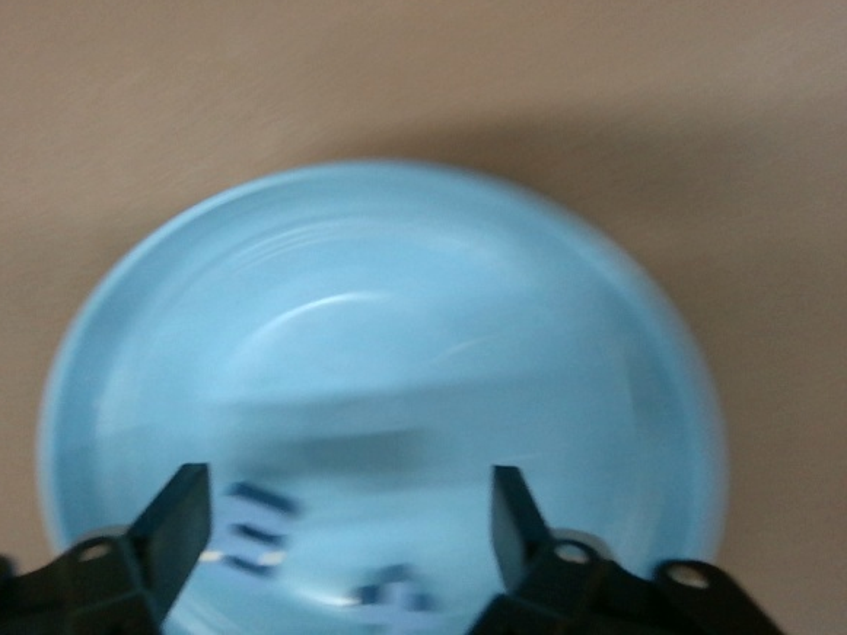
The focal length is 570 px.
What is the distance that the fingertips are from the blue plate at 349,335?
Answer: ~5.0 centimetres
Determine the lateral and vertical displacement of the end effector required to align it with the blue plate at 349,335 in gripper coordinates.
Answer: left by 0.1 centimetres, up by 4.7 centimetres
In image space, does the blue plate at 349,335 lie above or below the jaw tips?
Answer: above
